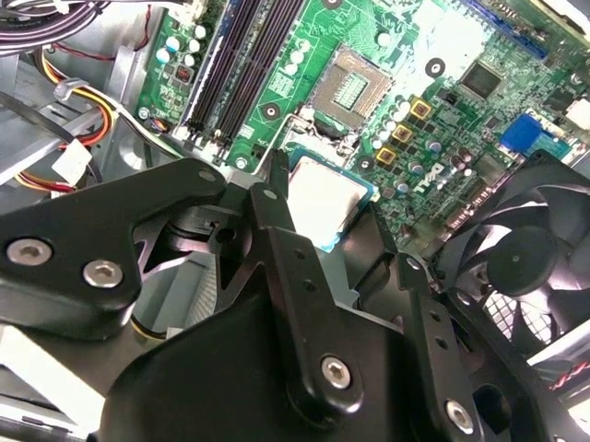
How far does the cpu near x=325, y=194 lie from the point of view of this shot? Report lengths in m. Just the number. 0.149
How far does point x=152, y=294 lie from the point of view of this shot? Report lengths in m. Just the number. 0.276
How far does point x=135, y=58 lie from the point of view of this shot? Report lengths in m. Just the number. 0.231
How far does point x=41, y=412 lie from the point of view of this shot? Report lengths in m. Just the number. 0.174
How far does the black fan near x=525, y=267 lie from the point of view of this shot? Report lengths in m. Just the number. 0.172
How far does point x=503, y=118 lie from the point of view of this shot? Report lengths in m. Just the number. 0.237
